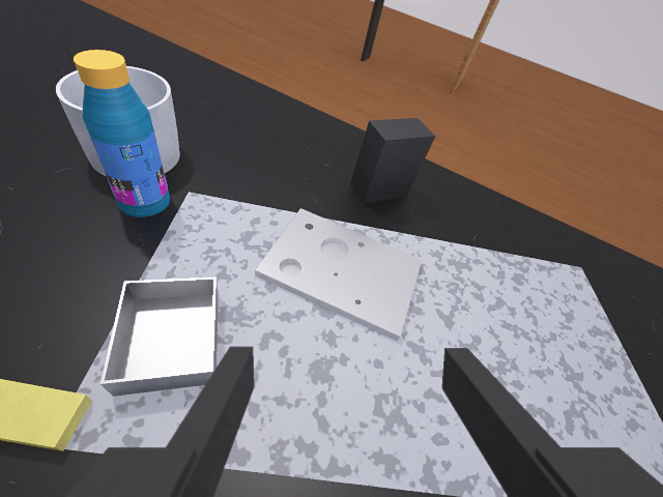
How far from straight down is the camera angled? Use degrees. 41°
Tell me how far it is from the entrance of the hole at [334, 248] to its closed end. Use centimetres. 0.5 centimeters
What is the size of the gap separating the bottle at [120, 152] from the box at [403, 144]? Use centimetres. 19.8 centimeters
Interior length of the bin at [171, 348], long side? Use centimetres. 7.0 centimeters
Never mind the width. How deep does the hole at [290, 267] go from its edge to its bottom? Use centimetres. 0.7 centimeters
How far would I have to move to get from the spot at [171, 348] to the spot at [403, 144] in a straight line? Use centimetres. 27.5 centimeters
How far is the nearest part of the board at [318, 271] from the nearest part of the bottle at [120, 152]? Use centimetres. 11.4 centimeters
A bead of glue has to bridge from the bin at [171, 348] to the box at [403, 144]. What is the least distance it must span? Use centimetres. 19.1 centimeters
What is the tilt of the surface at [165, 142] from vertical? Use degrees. 2°
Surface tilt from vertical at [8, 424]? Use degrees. 90°
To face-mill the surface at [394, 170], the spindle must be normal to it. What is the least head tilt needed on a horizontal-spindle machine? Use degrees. 0°
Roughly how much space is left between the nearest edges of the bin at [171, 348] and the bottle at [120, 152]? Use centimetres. 9.0 centimeters
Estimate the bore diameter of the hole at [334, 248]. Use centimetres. 2.8 centimeters
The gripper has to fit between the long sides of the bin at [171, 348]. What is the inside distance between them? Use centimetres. 6.0 centimeters
